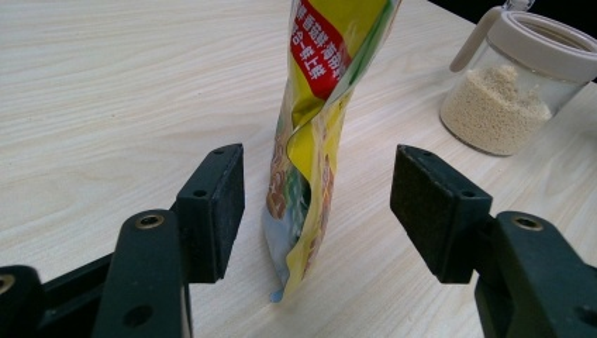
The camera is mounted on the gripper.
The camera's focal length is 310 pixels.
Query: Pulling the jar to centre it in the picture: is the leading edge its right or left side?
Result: left
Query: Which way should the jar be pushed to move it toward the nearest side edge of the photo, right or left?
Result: right
